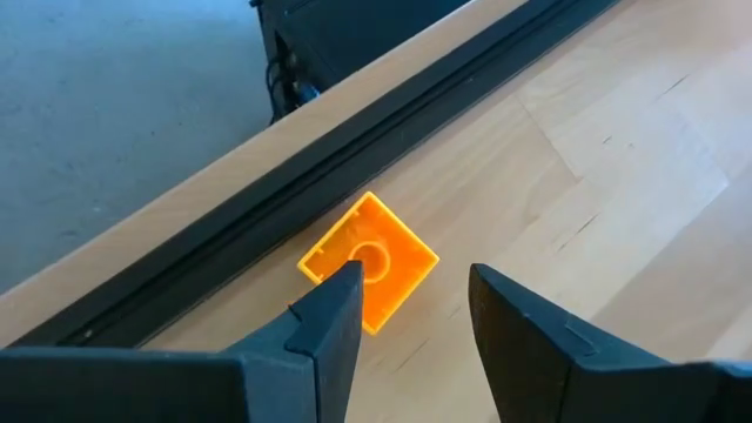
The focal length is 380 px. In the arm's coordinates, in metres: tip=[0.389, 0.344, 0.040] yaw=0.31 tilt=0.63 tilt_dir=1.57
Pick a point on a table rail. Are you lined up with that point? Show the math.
Table rail: at (351, 153)
Going straight down, the gripper lands at: (398, 285)
Gap right in the image ≈ -0.017 m
Gap up in the image ≈ 0.045 m
Image right, in the arm's axes = (cos(yaw), sin(yaw)) = (cos(0.31), sin(0.31)) = (0.952, 0.305)
Image up, in the arm's axes = (-sin(yaw), cos(yaw)) = (-0.305, 0.952)
Move = gap right · image right + gap up · image up = -0.017 · (0.952, 0.305) + 0.045 · (-0.305, 0.952) = (-0.030, 0.038) m
Target = tip + move = (0.389, 0.344) + (-0.030, 0.038) = (0.359, 0.382) m
Distance to move = √((-0.030)² + 0.038²) = 0.048 m
Lined up (within 0.02 m)? 0.048 ≥ 0.02, so no
